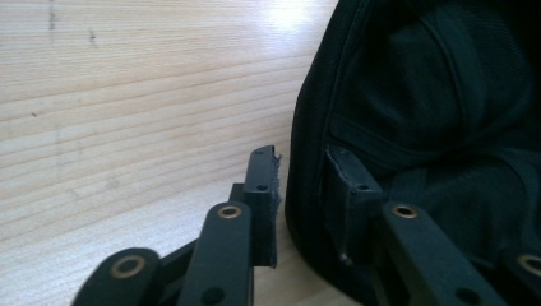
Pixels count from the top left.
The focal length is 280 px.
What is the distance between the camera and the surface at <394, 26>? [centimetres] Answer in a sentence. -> Relative to the camera, the surface at <394, 26> sits at a depth of 13.3 cm.
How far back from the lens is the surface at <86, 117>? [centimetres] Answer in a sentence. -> Along the camera's viewing axis, the surface at <86, 117> is 14.2 cm out.
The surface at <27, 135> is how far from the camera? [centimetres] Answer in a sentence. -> From where the picture was taken, the surface at <27, 135> is about 13.2 cm away.
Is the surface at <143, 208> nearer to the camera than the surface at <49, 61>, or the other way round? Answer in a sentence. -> Of the surface at <49, 61> and the surface at <143, 208>, the shallower in depth is the surface at <143, 208>.
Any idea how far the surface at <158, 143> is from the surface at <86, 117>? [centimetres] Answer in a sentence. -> The distance of the surface at <158, 143> from the surface at <86, 117> is about 3.9 cm.
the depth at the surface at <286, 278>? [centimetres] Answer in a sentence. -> From where the picture was taken, the surface at <286, 278> is about 12.4 cm away.
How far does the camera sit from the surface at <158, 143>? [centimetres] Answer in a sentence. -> Looking through the camera, the surface at <158, 143> is about 14.4 cm away.
